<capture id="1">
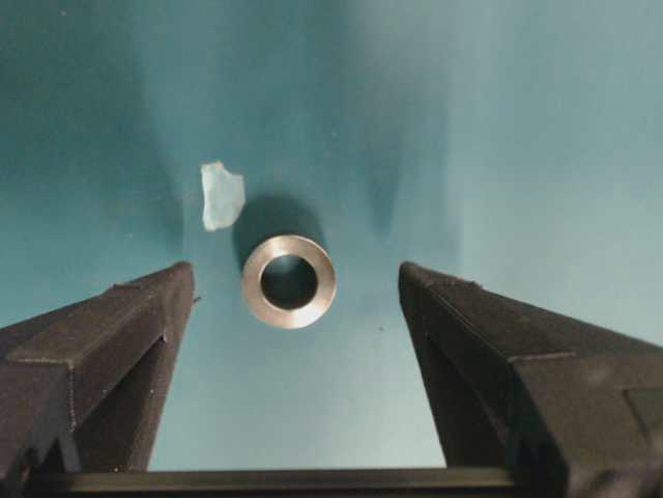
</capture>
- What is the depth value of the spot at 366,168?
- About 0.182 m.
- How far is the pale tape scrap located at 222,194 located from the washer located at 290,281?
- About 0.031 m.
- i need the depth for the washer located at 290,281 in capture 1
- About 0.185 m.
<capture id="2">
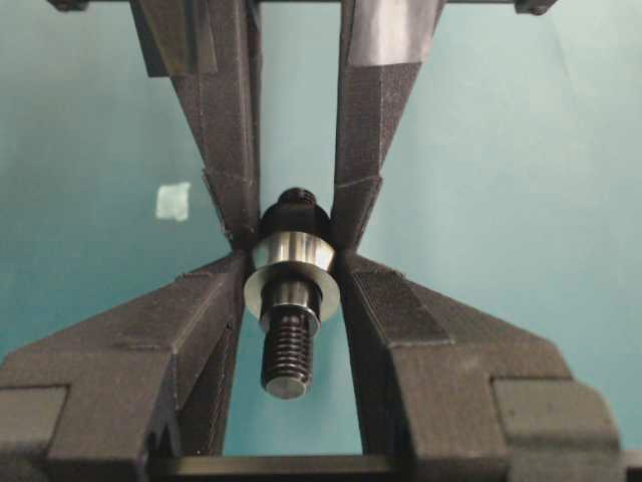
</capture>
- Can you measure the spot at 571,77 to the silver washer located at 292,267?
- About 0.216 m.
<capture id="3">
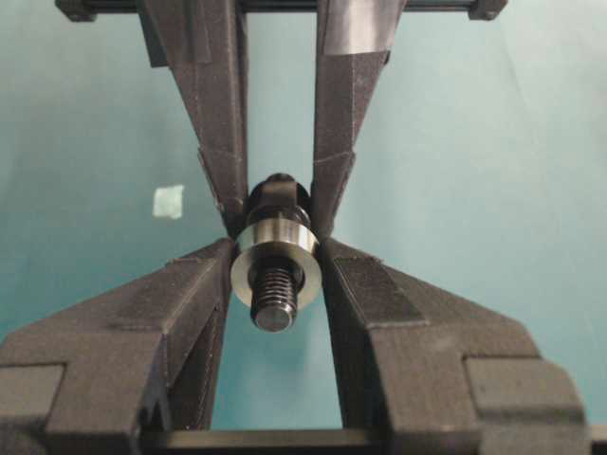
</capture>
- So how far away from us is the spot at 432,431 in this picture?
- About 0.066 m.
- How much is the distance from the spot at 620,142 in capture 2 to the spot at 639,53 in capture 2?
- About 0.063 m.
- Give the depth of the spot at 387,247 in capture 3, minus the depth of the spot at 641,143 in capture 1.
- 0.071 m.
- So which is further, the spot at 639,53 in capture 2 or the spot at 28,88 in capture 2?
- The spot at 639,53 in capture 2.
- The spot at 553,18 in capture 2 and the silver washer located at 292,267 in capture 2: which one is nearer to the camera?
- The silver washer located at 292,267 in capture 2.
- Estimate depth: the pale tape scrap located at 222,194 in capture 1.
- About 0.181 m.
